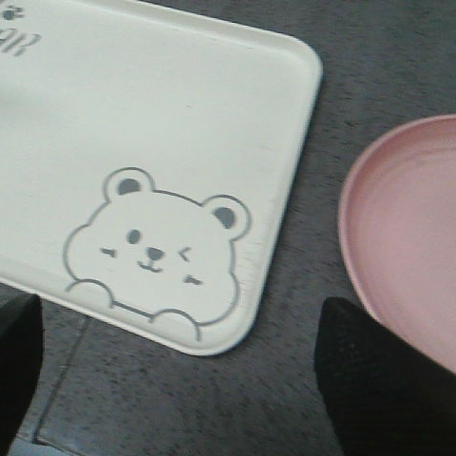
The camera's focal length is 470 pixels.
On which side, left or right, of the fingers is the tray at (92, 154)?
left
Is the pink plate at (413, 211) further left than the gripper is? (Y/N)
N
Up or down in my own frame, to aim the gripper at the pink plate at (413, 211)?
down
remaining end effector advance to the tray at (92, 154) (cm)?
23.4
